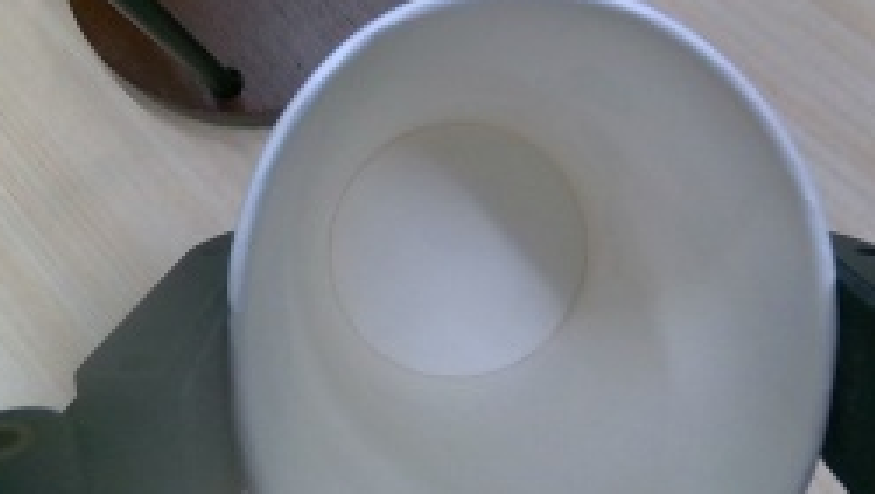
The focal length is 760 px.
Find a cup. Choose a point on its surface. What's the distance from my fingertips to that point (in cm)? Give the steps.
Where the fingertips would meet: at (523, 271), depth ≈ 11.2 cm
Cup: at (530, 317), depth ≈ 15.0 cm
Ahead = object depth − fingertip depth = 15.0 − 11.2 = 3.8 cm
Right of the fingertips ≈ 0.4 cm
Down from the fingertips ≈ 1.1 cm
Total distance = √(ahead² + right² + down²) = √(3.8² + 0.4² + 1.1²) = 4.0 cm
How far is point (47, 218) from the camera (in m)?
0.203
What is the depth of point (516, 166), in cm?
14.4
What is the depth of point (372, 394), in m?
0.125
